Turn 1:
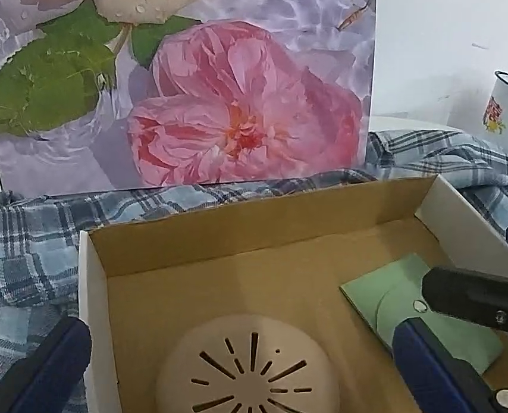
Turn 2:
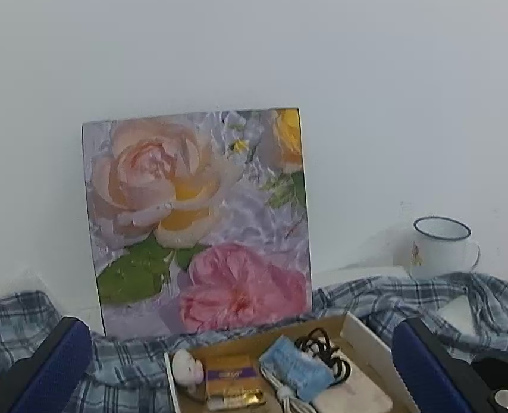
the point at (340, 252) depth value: 65 cm.
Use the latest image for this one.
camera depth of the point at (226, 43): 50 cm.
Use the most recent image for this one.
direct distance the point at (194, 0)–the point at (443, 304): 60 cm.
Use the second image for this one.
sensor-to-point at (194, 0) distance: 46 cm.
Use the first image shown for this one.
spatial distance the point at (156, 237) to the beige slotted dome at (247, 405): 10 cm.
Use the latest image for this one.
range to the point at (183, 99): 50 cm.
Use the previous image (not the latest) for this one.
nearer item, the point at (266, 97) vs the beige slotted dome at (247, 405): The beige slotted dome at (247, 405).
